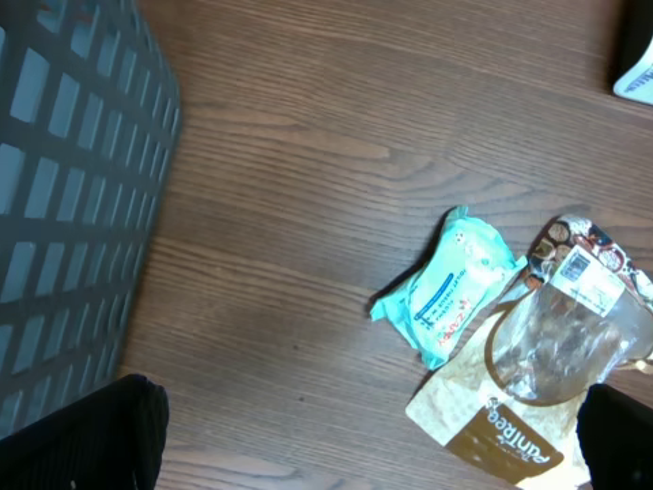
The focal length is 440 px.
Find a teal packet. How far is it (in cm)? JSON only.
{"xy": [431, 305], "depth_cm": 35.4}
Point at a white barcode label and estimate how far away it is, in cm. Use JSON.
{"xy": [587, 281], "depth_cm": 35.7}
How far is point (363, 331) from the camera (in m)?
0.38
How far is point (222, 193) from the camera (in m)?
0.38
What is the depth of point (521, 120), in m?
0.40
